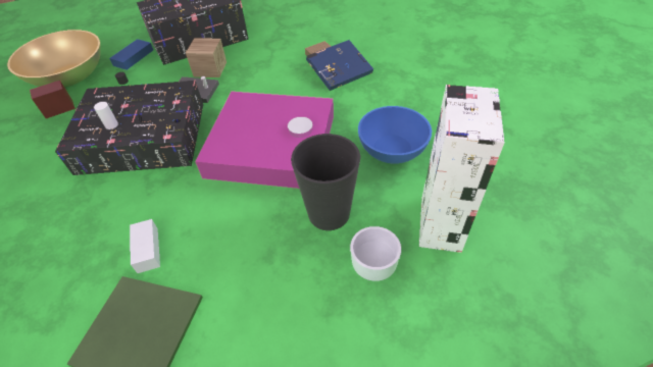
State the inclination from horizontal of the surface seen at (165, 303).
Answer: Approximately 0°
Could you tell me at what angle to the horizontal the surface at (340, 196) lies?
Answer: Approximately 83°
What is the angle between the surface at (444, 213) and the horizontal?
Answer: Approximately 90°
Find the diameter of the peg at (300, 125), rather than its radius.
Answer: Approximately 3 centimeters
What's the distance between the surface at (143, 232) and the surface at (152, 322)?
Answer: Approximately 11 centimeters
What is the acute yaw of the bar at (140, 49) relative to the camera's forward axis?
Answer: Approximately 29°
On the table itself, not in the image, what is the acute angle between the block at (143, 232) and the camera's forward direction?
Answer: Approximately 15°
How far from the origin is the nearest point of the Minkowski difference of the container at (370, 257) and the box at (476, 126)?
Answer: Approximately 3 centimeters
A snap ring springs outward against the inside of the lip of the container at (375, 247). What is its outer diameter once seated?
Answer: Approximately 5 centimeters
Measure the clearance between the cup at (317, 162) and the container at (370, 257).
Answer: Approximately 3 centimeters
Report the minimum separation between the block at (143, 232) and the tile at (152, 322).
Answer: Approximately 1 centimeter
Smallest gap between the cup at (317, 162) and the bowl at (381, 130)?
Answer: Approximately 6 centimeters
